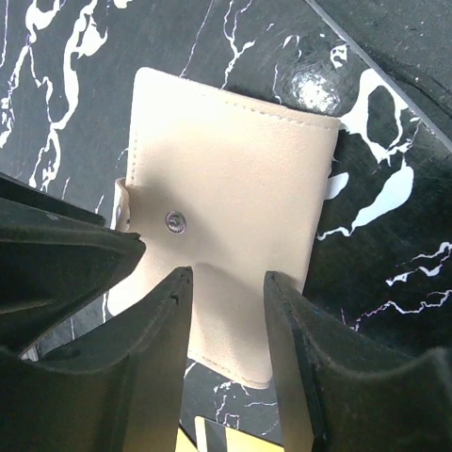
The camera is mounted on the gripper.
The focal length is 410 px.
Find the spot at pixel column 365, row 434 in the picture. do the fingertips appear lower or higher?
higher
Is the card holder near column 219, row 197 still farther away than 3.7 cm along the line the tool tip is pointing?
no
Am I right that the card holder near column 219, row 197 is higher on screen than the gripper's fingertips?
yes
